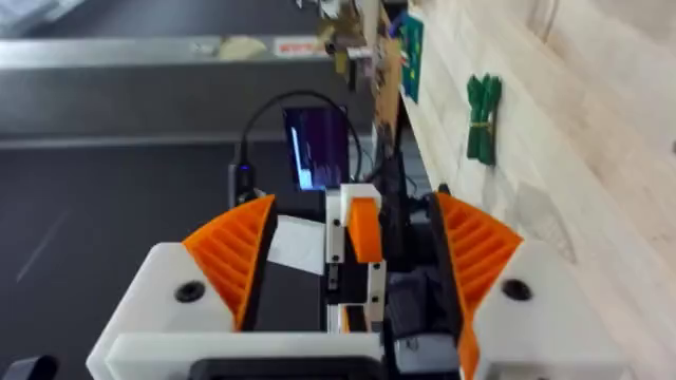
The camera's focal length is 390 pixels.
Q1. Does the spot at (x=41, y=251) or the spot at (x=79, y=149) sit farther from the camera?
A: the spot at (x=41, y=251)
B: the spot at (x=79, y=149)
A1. B

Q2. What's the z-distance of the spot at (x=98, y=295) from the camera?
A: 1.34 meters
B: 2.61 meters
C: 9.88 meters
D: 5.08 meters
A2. B

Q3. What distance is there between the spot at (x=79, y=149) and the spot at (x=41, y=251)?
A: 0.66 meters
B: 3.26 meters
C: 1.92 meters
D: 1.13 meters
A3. D

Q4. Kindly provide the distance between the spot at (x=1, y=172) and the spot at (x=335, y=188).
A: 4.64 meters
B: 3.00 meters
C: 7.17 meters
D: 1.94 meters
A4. B

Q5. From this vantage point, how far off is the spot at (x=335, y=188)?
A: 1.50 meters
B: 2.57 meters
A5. B

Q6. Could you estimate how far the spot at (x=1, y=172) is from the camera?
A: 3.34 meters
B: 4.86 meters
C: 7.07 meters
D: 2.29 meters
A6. A

